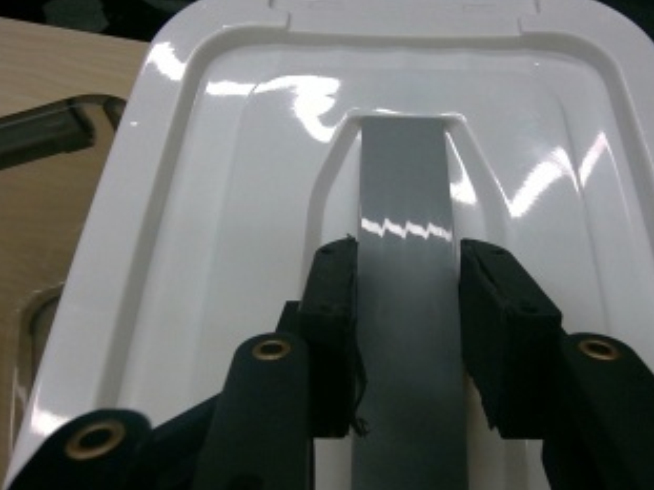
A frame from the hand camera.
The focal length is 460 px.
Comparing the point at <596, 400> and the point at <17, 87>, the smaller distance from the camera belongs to the point at <596, 400>.
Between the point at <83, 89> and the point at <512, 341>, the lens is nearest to the point at <512, 341>.
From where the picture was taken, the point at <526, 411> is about 7.7 centimeters away.
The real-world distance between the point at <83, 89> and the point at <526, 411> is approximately 54.5 centimeters.
